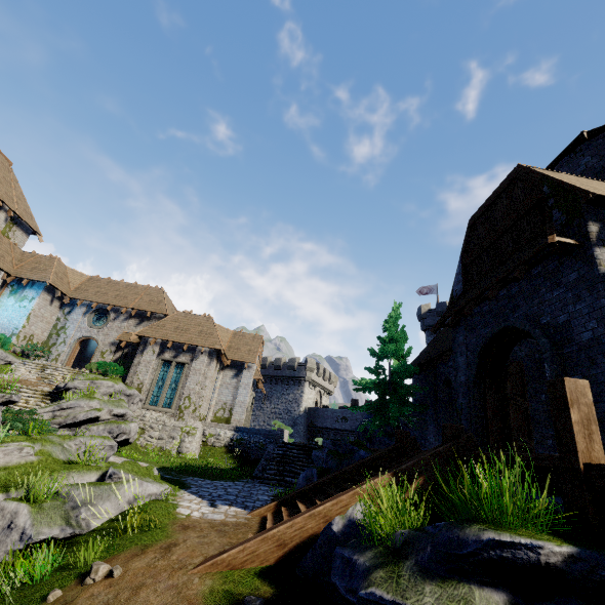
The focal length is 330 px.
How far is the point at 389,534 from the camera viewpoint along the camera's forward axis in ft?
12.7

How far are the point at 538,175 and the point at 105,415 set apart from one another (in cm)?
2208

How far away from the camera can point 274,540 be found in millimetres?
5832

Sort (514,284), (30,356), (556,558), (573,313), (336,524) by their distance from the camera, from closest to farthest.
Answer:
1. (556,558)
2. (336,524)
3. (573,313)
4. (514,284)
5. (30,356)

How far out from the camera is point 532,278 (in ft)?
29.4

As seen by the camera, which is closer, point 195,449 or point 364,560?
point 364,560

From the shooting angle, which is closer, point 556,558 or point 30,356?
point 556,558

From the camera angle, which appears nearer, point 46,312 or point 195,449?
point 195,449

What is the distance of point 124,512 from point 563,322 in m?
11.5

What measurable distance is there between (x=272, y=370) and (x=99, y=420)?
34.3 meters

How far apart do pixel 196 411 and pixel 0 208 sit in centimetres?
2478

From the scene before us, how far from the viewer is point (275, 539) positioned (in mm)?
5839

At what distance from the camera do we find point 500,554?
10.3ft

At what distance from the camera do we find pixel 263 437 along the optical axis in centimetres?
2317

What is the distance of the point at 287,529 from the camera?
5.91m

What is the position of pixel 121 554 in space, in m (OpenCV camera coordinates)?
(-3.30, 4.59, 6.22)

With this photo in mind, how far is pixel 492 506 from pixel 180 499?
846cm

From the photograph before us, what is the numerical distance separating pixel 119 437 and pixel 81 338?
15.3m

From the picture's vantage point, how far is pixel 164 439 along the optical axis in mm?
23668

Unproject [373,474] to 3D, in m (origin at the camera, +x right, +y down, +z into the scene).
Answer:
(1.73, 4.14, 7.97)

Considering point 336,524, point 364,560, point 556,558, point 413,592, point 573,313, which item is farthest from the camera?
point 573,313

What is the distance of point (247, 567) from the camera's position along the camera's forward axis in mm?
5662

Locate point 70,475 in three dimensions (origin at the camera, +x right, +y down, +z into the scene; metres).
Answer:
(-6.07, 4.52, 8.91)
